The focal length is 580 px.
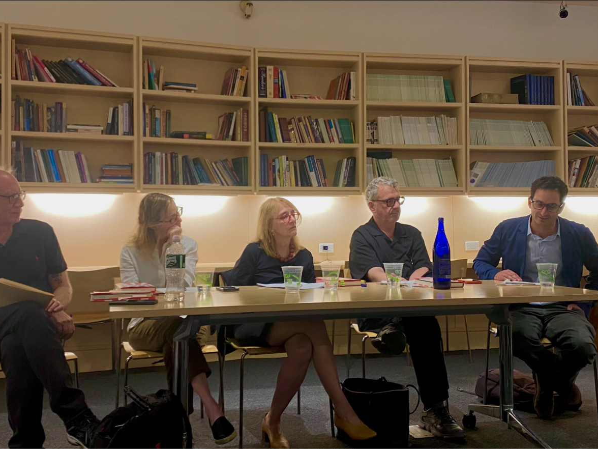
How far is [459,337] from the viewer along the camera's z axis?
16.0 feet

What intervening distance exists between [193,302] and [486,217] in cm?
374

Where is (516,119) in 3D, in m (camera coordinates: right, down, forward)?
(1.97, -0.94, 5.22)

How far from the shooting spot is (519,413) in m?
2.98

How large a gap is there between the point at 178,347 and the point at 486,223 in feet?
12.3

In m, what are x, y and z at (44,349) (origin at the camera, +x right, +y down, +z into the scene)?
(-0.98, 0.48, 2.24)

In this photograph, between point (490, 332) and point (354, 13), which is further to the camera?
point (354, 13)

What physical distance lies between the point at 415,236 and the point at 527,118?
2648mm

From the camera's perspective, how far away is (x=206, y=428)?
2.83 m

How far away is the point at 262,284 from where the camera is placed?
2843mm

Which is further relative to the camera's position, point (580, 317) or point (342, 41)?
point (342, 41)

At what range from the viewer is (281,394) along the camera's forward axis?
255cm

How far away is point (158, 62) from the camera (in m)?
4.70

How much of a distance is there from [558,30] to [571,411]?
12.2 ft

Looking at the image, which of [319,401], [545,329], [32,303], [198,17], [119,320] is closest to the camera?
[32,303]

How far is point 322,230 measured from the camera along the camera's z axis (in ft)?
16.4

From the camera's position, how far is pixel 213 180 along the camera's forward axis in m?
4.64

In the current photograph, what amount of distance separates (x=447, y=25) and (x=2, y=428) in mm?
4564

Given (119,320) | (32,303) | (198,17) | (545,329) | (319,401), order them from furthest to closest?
(198,17), (119,320), (319,401), (545,329), (32,303)

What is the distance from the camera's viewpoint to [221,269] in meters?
4.39

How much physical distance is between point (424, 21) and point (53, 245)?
3.81m

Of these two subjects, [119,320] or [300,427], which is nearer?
[300,427]

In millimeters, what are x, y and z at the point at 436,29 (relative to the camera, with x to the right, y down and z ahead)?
(1226, -1738, 5157)
